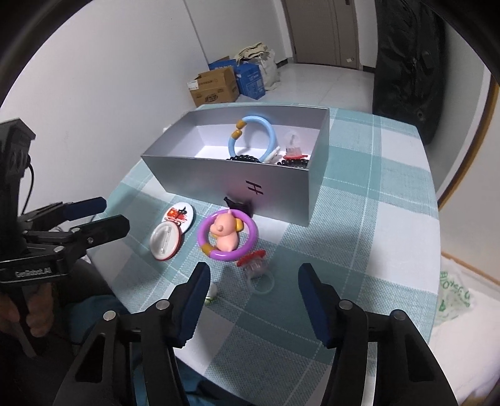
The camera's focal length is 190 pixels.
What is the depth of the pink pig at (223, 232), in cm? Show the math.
True size ≈ 2.0 cm
Edge pixels: (214, 236), (236, 227)
Size in pixels = sqrt((236 - 214)^2 + (236 - 227)^2) = 24 px
Depth = focal length * true size / size in pixels = 190 * 2.0 / 24 = 15.8 cm
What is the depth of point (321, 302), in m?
0.075
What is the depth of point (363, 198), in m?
0.161
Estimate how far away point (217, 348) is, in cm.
11.6
